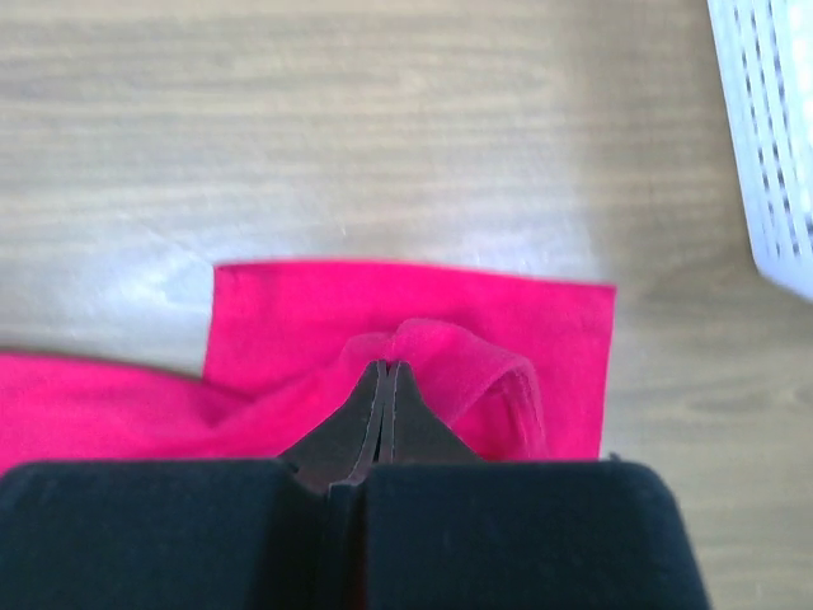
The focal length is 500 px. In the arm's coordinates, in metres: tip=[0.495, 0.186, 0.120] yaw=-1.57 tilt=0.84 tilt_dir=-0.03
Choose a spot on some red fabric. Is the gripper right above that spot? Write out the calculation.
Red fabric: pixel (506, 352)
Spot straight below the gripper: (392, 344)
Offset right in the picture ≈ 0.055 m
Offset up in the picture ≈ -0.005 m
Picture right, in the arm's axes = (cos(yaw), sin(yaw)) = (cos(-1.57), sin(-1.57)) = (0.001, -1.000)
Picture up, in the arm's axes = (-sin(yaw), cos(yaw)) = (1.000, 0.001)
Move = offset right × picture right + offset up × picture up = 0.055 × (0.001, -1.000) + (-0.005) × (1.000, 0.001) = (-0.005, -0.055) m
Goal = tip + move = (0.495, 0.186) + (-0.005, -0.055) = (0.490, 0.131) m
Length of the move = √((-0.005)² + (-0.055)²) = 0.055 m
Lined up (within 0.02 m)? 0.055 ≥ 0.02, so no
